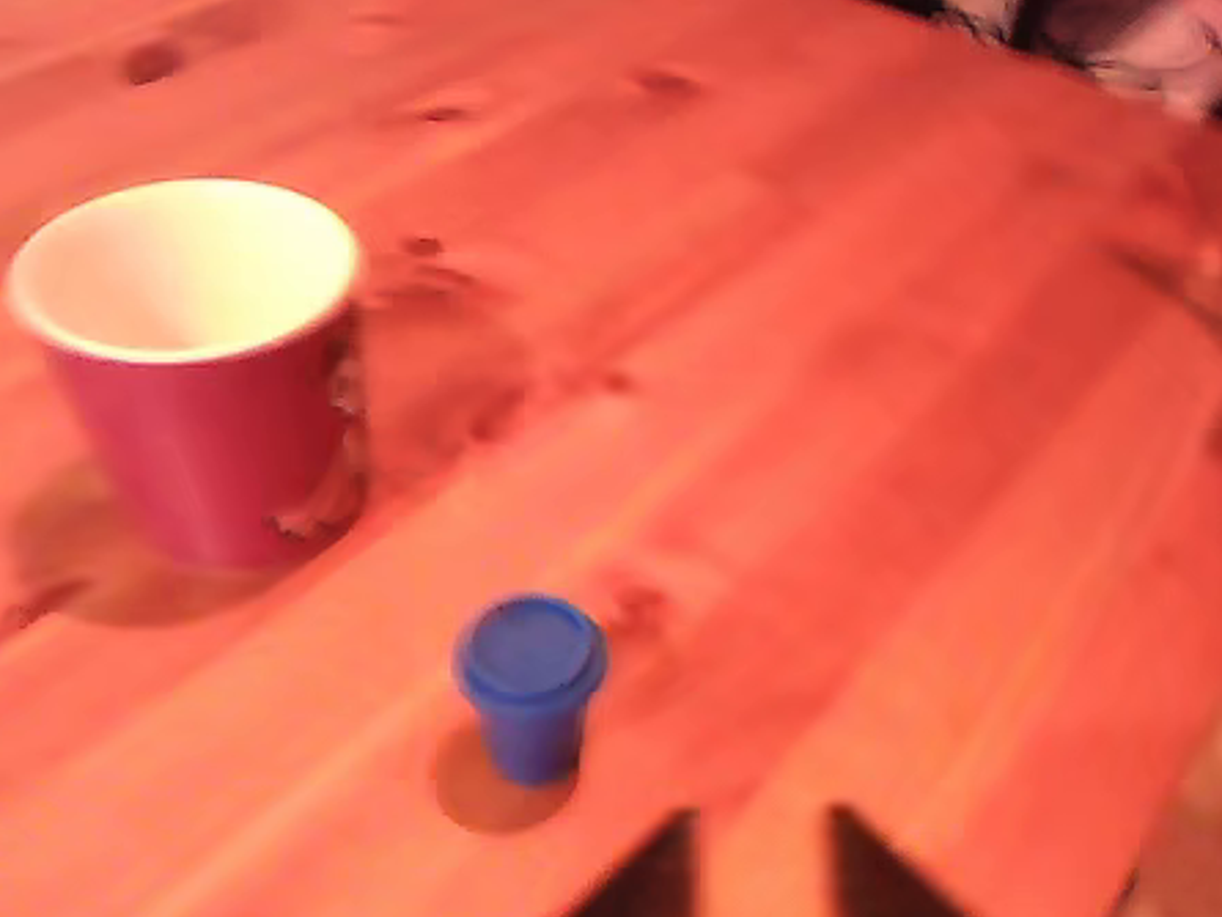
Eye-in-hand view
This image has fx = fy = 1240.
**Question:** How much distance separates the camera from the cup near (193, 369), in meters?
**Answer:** It's 0.294 m away.

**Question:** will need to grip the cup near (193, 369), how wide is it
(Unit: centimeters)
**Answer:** Around 7.9 cm across.

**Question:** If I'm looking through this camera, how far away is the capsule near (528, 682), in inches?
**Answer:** The camera is 11.2 in from the capsule near (528, 682).

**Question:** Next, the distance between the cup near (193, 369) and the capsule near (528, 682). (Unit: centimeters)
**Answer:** Around 10.9 cm, point to point.

